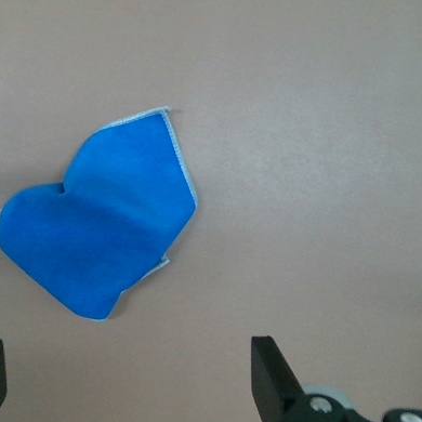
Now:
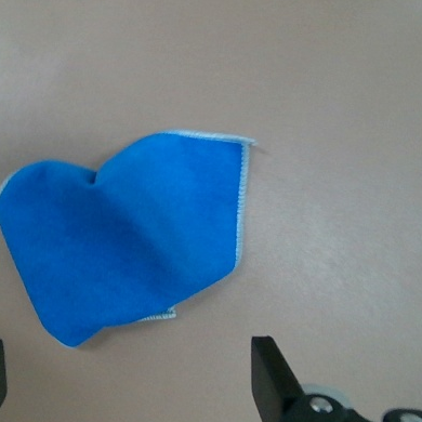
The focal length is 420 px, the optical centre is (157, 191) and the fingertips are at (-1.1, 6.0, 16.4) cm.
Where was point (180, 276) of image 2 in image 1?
[158, 230]
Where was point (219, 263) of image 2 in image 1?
[182, 208]
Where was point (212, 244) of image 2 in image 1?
[171, 196]
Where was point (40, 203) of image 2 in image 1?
[31, 225]
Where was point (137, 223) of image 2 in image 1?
[109, 206]
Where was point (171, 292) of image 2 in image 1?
[157, 245]
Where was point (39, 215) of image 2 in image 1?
[34, 235]
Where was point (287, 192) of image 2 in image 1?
[209, 133]
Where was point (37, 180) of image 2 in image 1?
[20, 209]
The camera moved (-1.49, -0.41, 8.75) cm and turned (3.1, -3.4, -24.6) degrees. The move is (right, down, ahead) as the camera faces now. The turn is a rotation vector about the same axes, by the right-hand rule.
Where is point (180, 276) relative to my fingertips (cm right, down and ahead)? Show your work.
Match in image 1: (158, 230)
Lens distortion: small
Without the rotation = (158, 230) rotated by (-3.1, 3.4, 24.6) degrees = (161, 255)
Parallax in y = 255 - 276 = -21 px
Pixels from centre = 255 - 191 = 64 px
Depth = (focal length * move down - pixels from centre * move ahead) / parallax = (420 * (-0.41) - 64 * 8.75) / (-21) = (-172.2 - 560) / (-21) = -732.2 / (-21) = 34.9 cm
Right of the camera = (x - centre x) * depth / focal length = (180 - 157) * 34.9 / 420 = 1.9 cm
Down from the camera = (y - centre y) * depth / focal length = (276 - 191) * 34.9 / 420 = 7.1 cm
From the fingertips = (right, down, depth) - fingertips = (1.9, 7.1, 34.9) - (-1.1, 6.0, 16.4) = (3.0, 1.1, 18.5) cm
Would closing now pinch that exact spot? no
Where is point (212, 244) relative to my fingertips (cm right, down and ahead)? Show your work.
Match in image 1: (171, 196)
Lens distortion: small
Without the rotation = (171, 196) rotated by (-3.1, 3.4, 24.6) degrees = (187, 229)
Parallax in x = 187 - 212 = -25 px
Pixels from centre = 187 - 157 = 30 px
Depth = (focal length * move right - pixels from centre * move ahead) / parallax = (420 * (-1.49) - 30 * 8.75) / (-25) = (-625.8 - 262.5) / (-25) = -888.3 / (-25) = 35.5 cm
Right of the camera = (x - centre x) * depth / focal length = (212 - 157) * 35.5 / 420 = 4.6 cm
Down from the camera = (y - centre y) * depth / focal length = (244 - 191) * 35.5 / 420 = 4.5 cm
From the fingertips = (right, down, depth) - fingertips = (4.6, 4.5, 35.5) - (-1.1, 6.0, 16.4) = (5.7, -1.5, 19.1) cm
Would closing now pinch that exact spot? no
